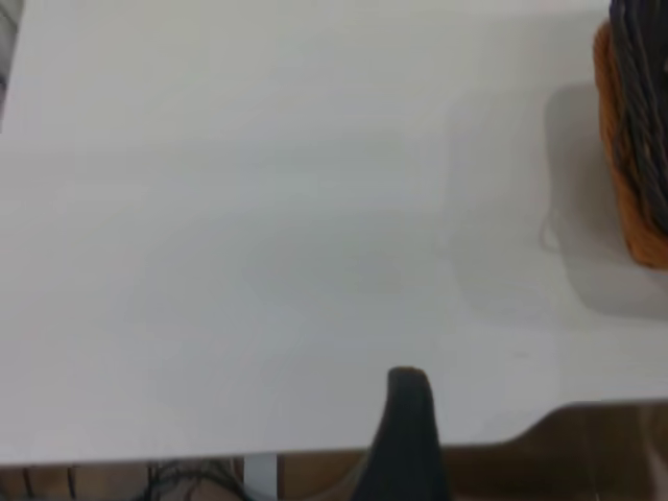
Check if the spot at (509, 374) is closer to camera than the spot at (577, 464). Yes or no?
yes
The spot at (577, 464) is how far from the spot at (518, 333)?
approx. 750 millimetres
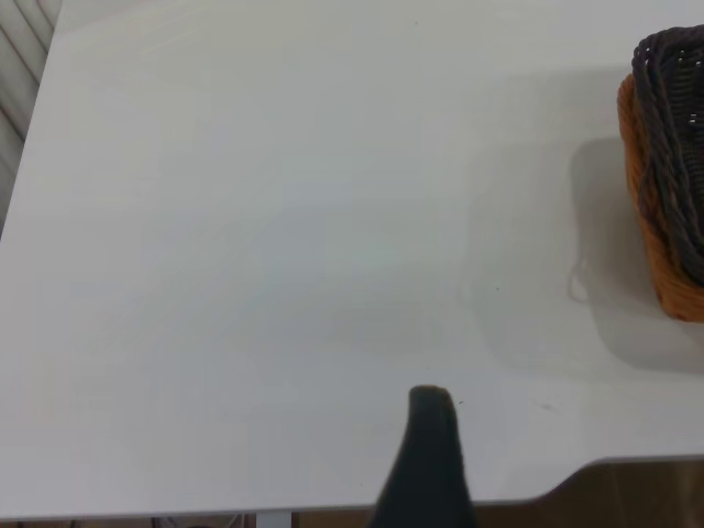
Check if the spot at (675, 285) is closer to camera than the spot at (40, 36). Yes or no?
yes
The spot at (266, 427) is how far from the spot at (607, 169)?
approx. 347 millimetres
